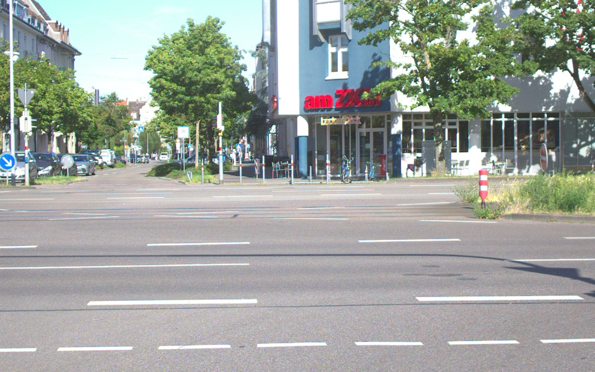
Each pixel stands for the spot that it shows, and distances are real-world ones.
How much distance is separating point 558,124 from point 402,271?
44.7 m

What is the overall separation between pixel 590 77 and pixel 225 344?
49.9 meters

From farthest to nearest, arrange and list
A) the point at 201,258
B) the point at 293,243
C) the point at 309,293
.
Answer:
the point at 293,243 → the point at 201,258 → the point at 309,293

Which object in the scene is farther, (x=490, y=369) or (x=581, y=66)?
(x=581, y=66)

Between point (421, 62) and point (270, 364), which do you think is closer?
point (270, 364)

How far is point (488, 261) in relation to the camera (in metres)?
14.5

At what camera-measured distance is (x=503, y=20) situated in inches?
2169

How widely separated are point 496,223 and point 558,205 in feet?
4.58

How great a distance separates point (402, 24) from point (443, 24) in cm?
159

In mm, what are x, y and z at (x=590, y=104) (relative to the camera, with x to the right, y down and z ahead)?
(13678, -3760, 56432)

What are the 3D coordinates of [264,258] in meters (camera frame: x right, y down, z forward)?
(-0.41, 0.91, 15.21)

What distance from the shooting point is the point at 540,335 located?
934 cm

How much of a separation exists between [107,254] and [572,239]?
6.62 meters

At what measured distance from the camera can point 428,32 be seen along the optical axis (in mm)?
46194

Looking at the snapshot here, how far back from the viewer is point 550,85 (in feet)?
185

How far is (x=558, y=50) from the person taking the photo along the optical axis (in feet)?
174

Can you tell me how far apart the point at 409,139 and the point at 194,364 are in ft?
157

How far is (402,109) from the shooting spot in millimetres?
53938

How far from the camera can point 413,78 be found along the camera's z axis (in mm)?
47062

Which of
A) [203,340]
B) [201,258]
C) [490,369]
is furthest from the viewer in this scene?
[201,258]

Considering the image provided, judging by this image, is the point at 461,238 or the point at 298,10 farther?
the point at 298,10

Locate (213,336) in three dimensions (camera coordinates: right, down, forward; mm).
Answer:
(-652, 1153, 9328)

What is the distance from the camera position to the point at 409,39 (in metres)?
45.3
